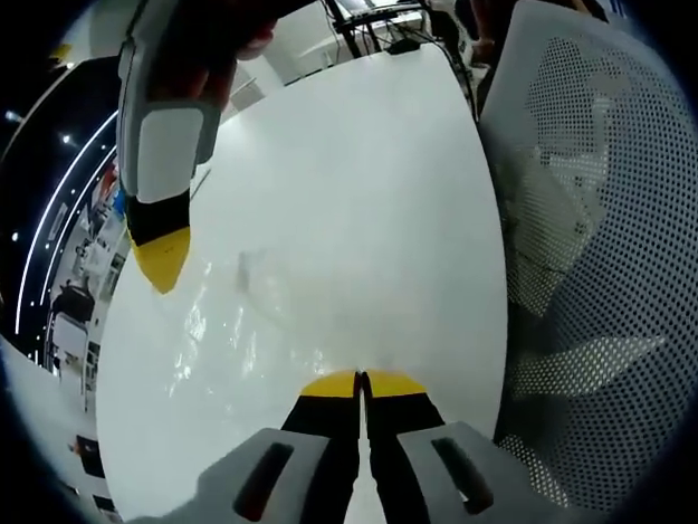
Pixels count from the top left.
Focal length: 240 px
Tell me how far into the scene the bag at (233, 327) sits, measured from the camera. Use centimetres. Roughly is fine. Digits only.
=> 21
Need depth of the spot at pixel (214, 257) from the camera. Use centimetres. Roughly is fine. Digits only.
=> 28
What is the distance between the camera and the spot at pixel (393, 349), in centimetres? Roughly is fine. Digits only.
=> 14
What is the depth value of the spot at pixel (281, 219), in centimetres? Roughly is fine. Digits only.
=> 25
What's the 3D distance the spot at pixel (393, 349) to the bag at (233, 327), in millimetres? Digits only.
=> 158
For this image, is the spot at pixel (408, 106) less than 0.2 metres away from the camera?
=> no
